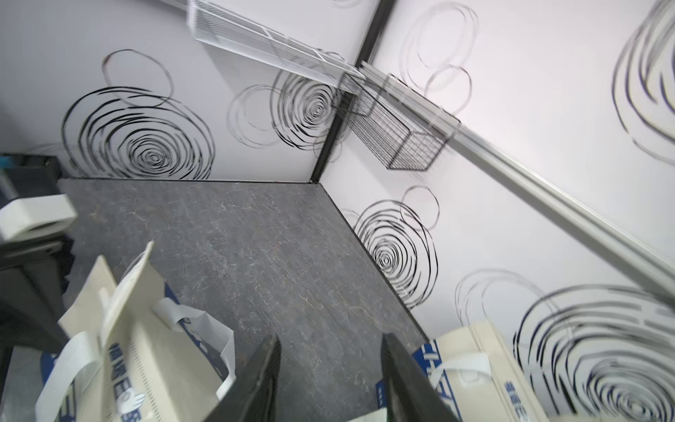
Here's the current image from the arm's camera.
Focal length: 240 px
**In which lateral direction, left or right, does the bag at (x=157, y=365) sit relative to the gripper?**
left

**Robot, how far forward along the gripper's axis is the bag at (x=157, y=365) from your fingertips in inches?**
1.5 in

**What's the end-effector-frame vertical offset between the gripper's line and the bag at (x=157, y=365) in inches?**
2.9 in down

